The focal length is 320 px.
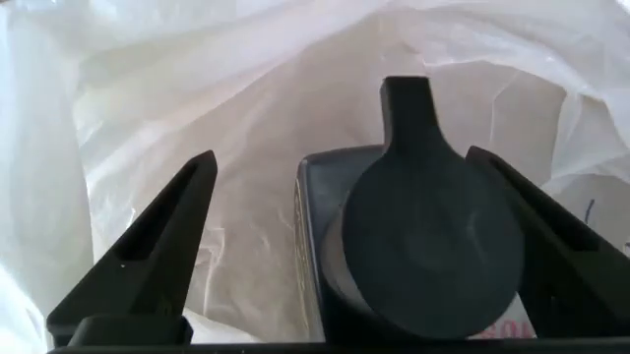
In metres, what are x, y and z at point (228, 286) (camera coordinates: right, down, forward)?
(-0.046, 0.060, 0.172)

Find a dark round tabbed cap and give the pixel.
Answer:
(422, 245)

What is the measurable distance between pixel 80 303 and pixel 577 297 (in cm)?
10.9

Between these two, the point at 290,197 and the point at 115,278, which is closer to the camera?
the point at 115,278

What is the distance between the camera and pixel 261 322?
171mm

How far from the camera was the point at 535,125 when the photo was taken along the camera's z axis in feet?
0.681

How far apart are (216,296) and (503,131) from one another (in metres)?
0.201

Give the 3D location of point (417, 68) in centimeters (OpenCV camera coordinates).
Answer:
(6.4, -6.7, 19.9)

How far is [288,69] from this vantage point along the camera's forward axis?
0.566ft

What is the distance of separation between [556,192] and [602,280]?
0.168 m

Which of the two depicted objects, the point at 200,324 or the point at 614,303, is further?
the point at 200,324

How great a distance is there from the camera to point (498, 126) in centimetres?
20.5

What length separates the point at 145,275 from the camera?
72mm

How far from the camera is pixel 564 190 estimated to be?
209 mm

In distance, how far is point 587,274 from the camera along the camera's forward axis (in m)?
0.072

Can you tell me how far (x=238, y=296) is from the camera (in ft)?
0.564

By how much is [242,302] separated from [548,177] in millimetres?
209
